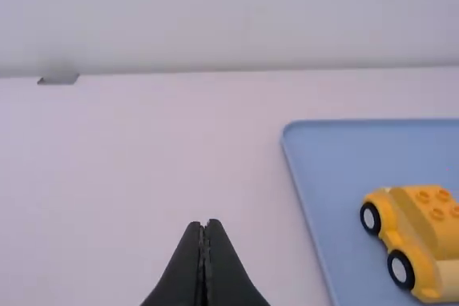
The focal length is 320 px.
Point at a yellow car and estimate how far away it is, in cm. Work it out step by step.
Location: (419, 243)
Opposite edges: (409, 187), (409, 290)
Apparent size = 290 - 187 = 103 px
True size ≈ 7.9 cm
Distance from the camera = focal length * true size / apparent size = 320 * 7.9 / 103 = 24.5 cm
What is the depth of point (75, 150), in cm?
39.3
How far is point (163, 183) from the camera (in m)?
0.35
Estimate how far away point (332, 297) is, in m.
0.24
